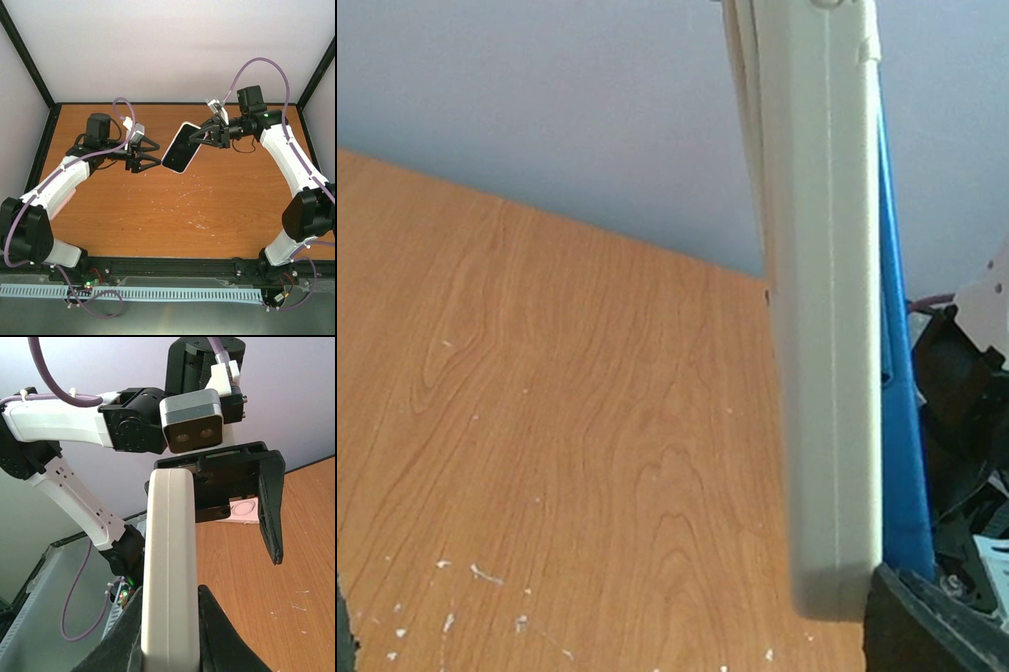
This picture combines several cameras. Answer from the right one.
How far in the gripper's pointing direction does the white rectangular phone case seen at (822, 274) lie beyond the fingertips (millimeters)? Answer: 10 millimeters
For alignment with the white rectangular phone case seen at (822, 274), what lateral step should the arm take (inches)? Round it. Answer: right: 1 inch
